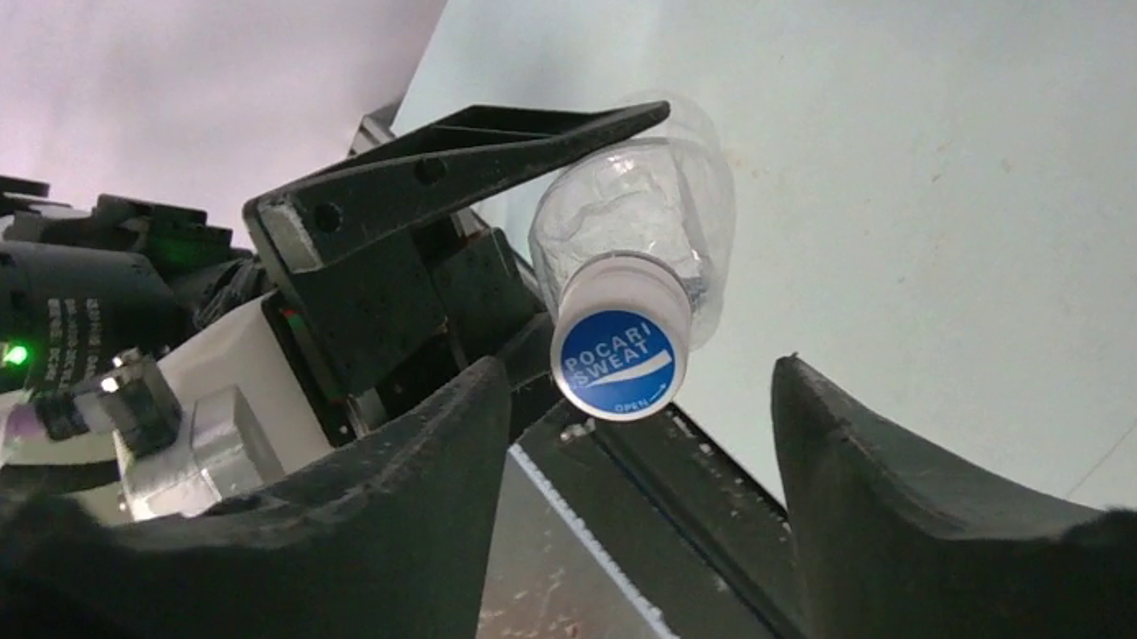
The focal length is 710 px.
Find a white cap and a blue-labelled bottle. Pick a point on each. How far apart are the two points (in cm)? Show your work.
White cap: at (618, 357), depth ≈ 14.8 cm
Blue-labelled bottle: at (633, 225), depth ≈ 18.5 cm
Difference across the image ≈ 3.1 cm
Depth difference = 18.5 - 14.8 = 3.7 cm
Distance = √(difference across the image² + depth difference²) = √(3.1² + 3.7²) = 4.8 cm
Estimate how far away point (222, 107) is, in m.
0.678
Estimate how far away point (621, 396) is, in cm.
15.0
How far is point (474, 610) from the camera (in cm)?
11.7
